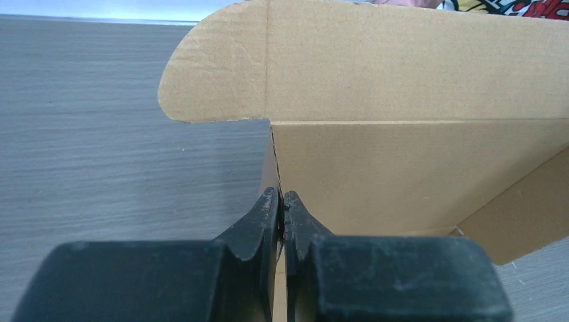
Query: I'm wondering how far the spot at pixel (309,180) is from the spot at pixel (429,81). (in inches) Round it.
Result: Approximately 4 in.
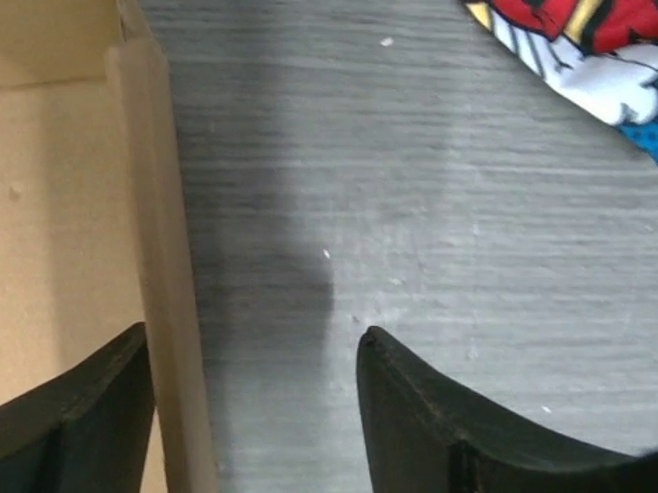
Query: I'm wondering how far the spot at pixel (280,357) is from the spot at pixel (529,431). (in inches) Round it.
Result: Approximately 4 in.
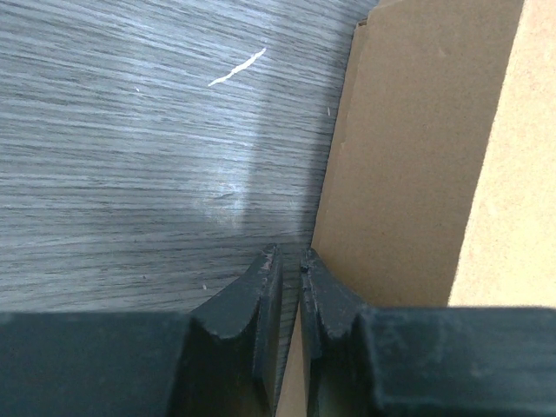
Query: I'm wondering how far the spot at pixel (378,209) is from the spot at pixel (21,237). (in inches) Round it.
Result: Approximately 4 in.
